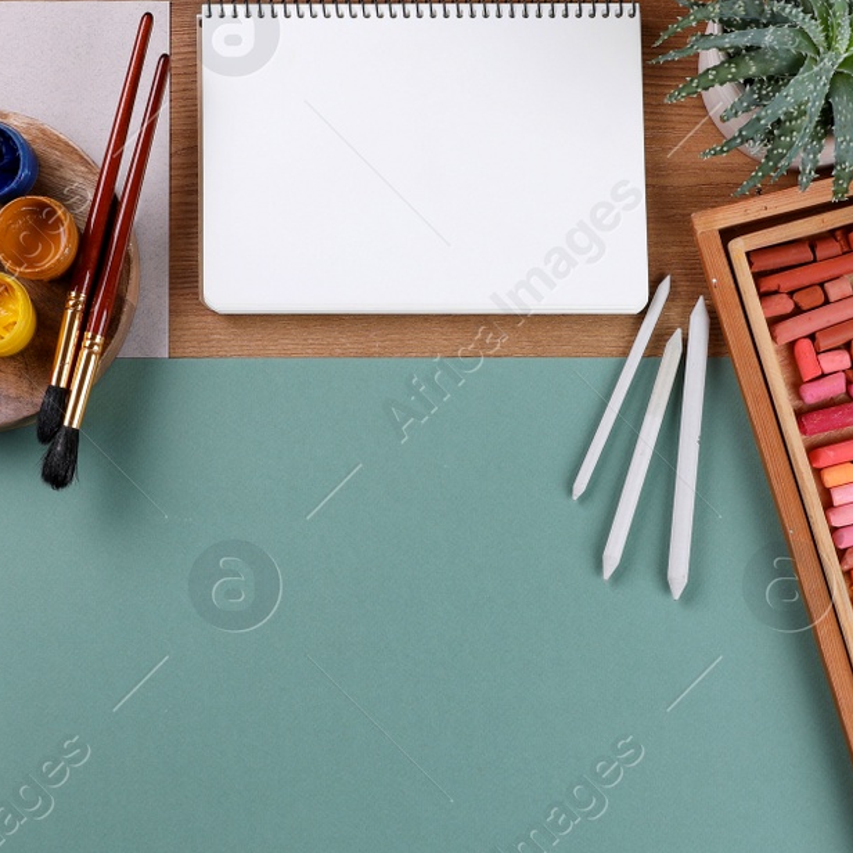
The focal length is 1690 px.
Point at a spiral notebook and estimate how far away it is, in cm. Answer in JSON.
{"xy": [424, 157], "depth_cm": 79.6}
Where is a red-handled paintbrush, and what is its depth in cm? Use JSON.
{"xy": [105, 298], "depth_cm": 75.2}
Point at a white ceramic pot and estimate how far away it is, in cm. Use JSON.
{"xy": [734, 92], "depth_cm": 76.6}
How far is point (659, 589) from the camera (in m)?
0.798
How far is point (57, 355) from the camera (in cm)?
75.1
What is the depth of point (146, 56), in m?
0.804
